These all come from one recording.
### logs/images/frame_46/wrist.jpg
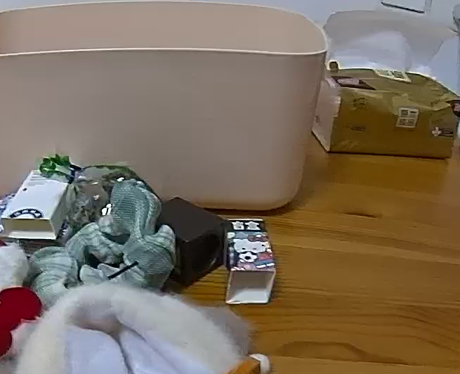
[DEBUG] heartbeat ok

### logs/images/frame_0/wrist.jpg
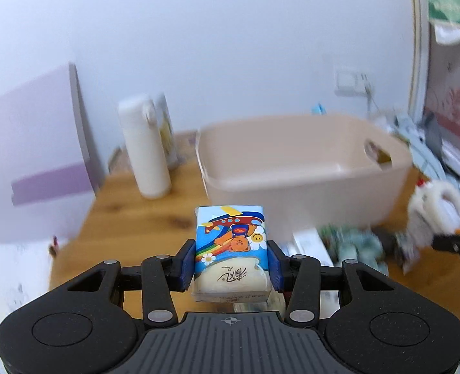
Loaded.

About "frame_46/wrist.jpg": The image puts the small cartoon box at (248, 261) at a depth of 27.5 centimetres.
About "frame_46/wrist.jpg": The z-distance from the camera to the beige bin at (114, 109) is 30.7 centimetres.
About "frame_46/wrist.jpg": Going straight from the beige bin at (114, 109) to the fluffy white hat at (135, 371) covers 16.7 centimetres.
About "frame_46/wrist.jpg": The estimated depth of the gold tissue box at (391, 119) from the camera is 45.2 centimetres.
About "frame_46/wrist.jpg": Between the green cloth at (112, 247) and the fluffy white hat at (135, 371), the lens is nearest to the fluffy white hat.
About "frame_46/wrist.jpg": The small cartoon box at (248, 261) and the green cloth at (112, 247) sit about 7.3 centimetres from each other.
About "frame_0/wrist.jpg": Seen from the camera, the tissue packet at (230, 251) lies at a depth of 12.9 centimetres.
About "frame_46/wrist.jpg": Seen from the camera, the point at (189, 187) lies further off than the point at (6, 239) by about 5.1 centimetres.
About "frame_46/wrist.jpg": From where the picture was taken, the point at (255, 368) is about 21.4 centimetres away.
